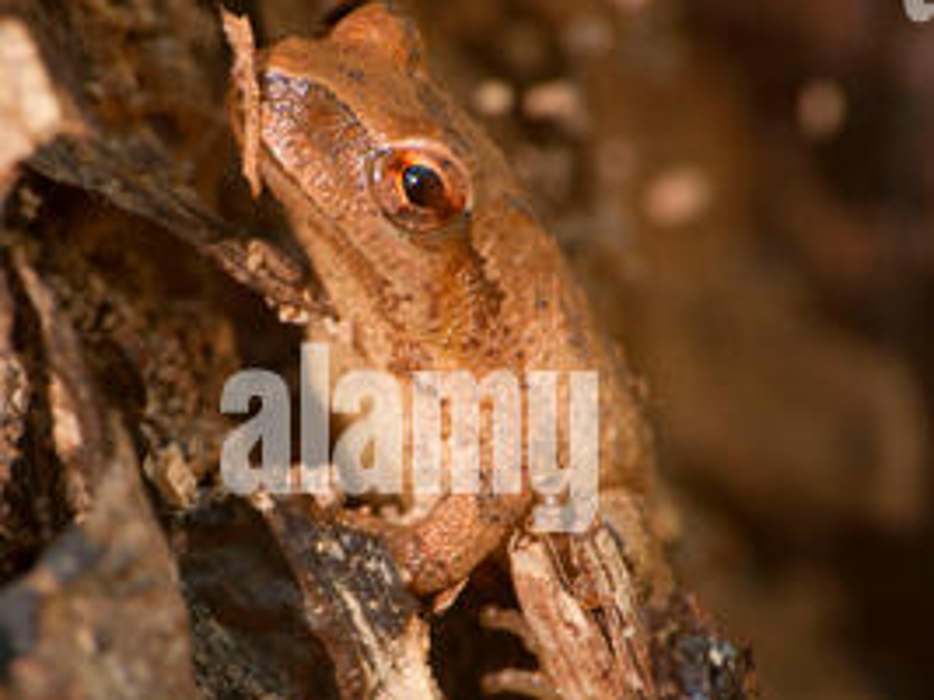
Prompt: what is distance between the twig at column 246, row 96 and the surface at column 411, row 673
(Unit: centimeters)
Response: ~2.3 centimetres

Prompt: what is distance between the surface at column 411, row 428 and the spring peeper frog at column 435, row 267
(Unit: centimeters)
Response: ~0.7 centimetres

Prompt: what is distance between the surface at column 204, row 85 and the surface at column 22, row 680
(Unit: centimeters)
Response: ~3.4 centimetres

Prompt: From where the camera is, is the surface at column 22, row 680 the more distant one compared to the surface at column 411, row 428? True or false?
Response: False.

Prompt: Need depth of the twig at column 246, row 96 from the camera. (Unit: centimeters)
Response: Roughly 8.1 centimetres from the viewpoint.

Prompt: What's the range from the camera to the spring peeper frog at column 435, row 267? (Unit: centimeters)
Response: 8.6 centimetres, roughly.

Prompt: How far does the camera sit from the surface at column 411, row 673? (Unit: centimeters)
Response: Roughly 7.9 centimetres.

